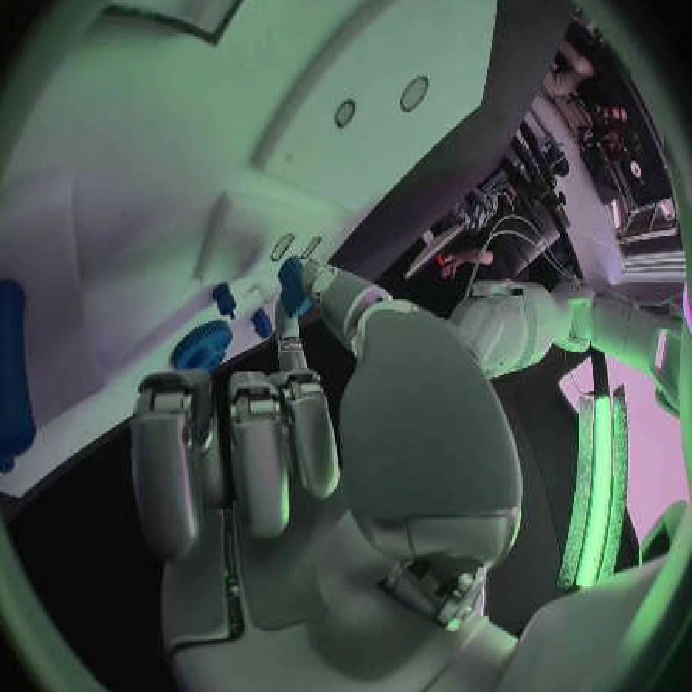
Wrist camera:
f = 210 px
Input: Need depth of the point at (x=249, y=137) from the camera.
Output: I'd estimate 6.5 cm.
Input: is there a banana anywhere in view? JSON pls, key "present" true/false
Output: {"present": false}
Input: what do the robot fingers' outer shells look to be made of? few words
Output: smooth hard plastic or metal
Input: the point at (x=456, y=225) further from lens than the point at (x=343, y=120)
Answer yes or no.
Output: yes
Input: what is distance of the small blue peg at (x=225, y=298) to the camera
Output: Around 13.4 cm.
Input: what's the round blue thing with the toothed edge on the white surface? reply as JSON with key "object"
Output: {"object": "gear"}
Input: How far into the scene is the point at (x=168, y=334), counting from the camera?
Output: It's 11.8 cm away.
